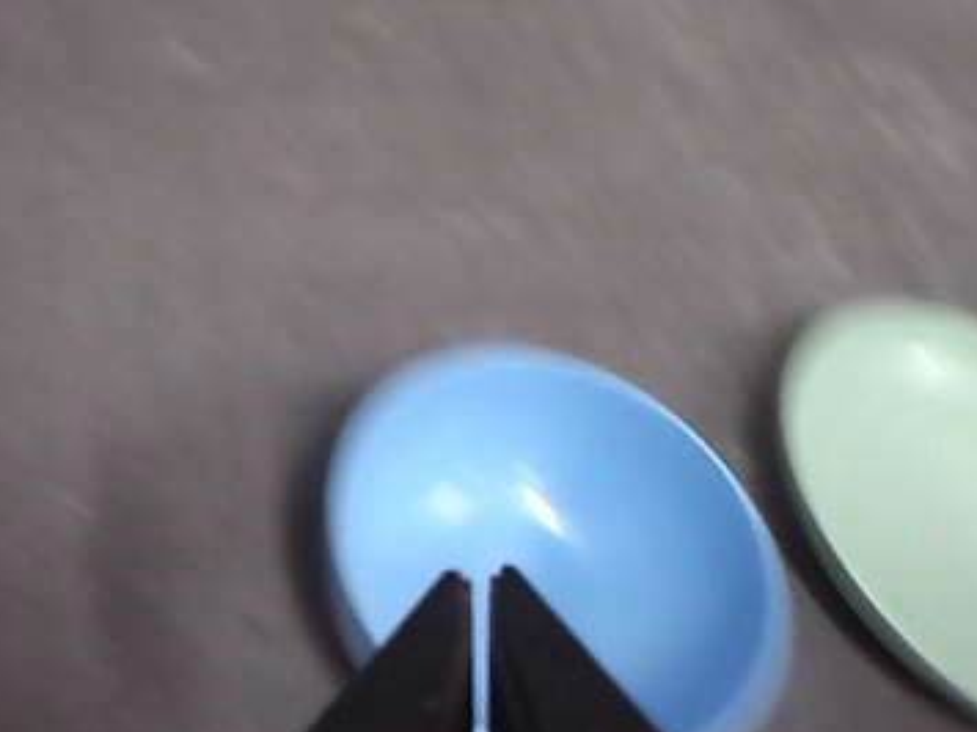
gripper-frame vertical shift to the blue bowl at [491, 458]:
12 cm down
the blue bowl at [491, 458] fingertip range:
28 cm
